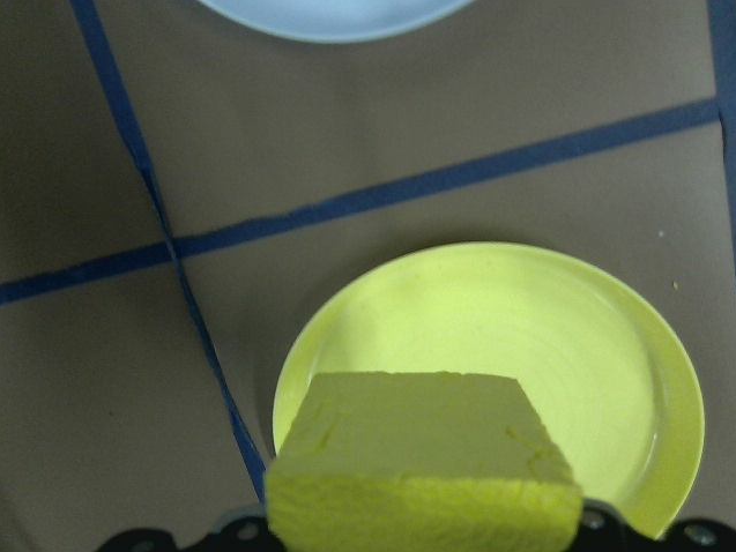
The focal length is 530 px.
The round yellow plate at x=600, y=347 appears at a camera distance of 9.3 inches.
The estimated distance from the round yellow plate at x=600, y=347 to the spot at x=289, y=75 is 7.0 inches.
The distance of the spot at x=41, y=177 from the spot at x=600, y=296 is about 10.2 inches.
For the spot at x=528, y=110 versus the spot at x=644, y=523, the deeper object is the spot at x=644, y=523.
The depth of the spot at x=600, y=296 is 9.0 inches.
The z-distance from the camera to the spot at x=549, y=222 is 8.9 inches.
